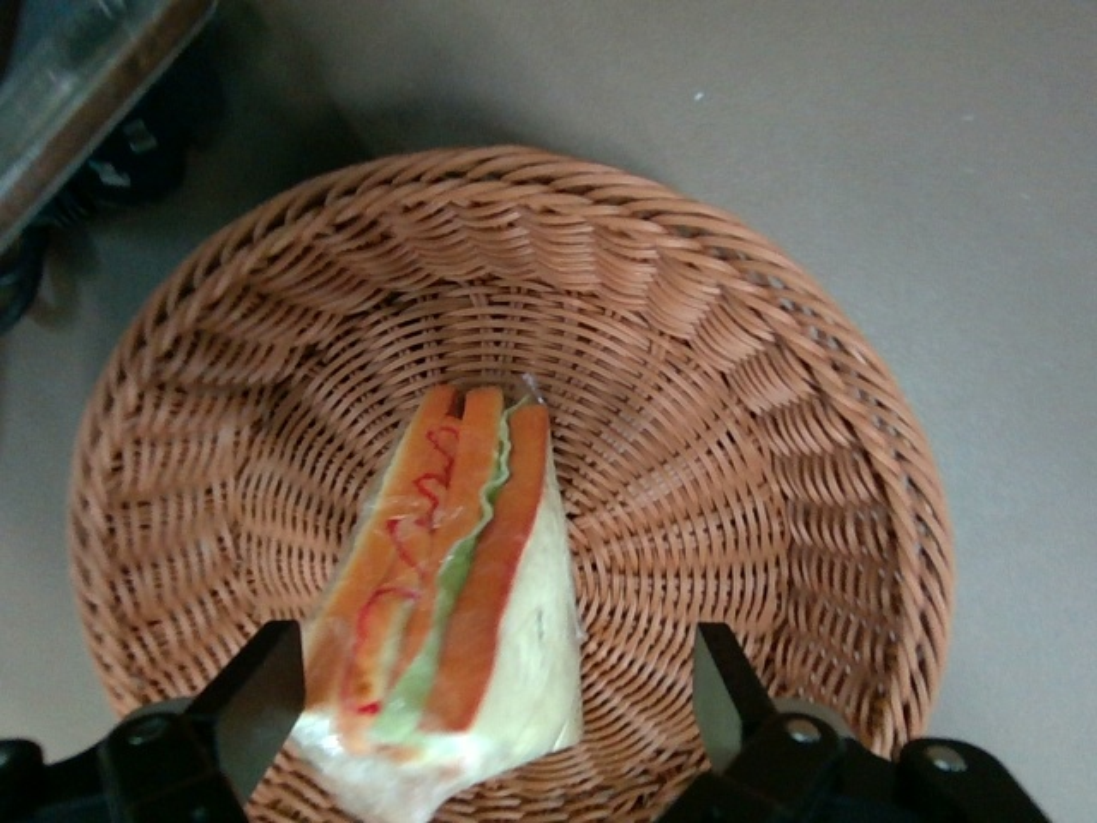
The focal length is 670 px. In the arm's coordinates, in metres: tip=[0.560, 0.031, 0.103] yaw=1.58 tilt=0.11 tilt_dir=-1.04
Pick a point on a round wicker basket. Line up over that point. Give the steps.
Round wicker basket: at (737, 343)
Where the gripper would land: (503, 633)
Offset right in the picture ≈ 0.066 m
Offset up in the picture ≈ 0.063 m
Picture right, in the arm's axes = (cos(yaw), sin(yaw)) = (cos(1.58), sin(1.58)) = (-0.009, 1.000)
Picture up, in the arm's axes = (-sin(yaw), cos(yaw)) = (-1.000, -0.009)
Move = offset right × picture right + offset up × picture up = 0.066 × (-0.009, 1.000) + 0.063 × (-1.000, -0.009) = (-0.064, 0.065) m
Target = tip + move = (0.560, 0.031) + (-0.064, 0.065) = (0.496, 0.096) m
Distance to move = √((-0.064)² + 0.065²) = 0.091 m
Lined up before moving (within 0.02 m)? 0.091 ≥ 0.02, so no
